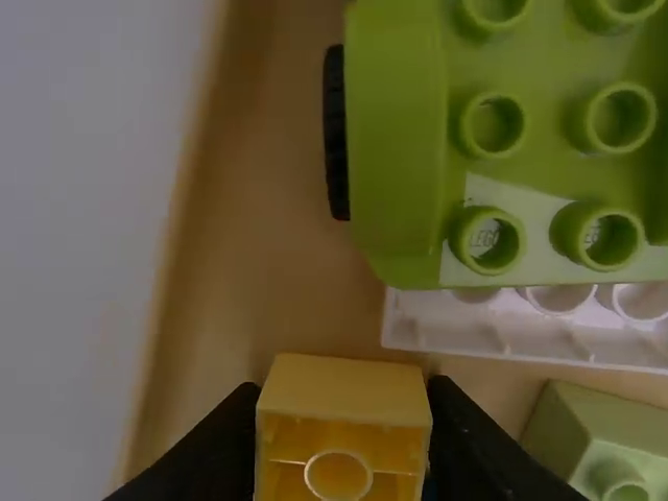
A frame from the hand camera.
Is distance camera to the spot at [261, 43] smaller than 150 mm?
A) No
B) Yes
=> B
Please tell me the depth of the white brick located at [543, 334] as seen from the camera.
A) 93 mm
B) 130 mm
C) 47 mm
D) 66 mm
=> A
Compare the depth of the spot at [305, 162] and the spot at [98, 462]; which is closer to the camera?
A) the spot at [305, 162]
B) the spot at [98, 462]
=> A
From the camera's point of view, is the spot at [172, 455] or the spot at [10, 216] farther away?
A) the spot at [10, 216]
B) the spot at [172, 455]
=> A
30 mm — is the spot at [449, 191] closer than that to the camera?
A) Yes
B) No
=> B
distance from camera to the spot at [647, 395]?
A) 46 mm
B) 101 mm
=> B
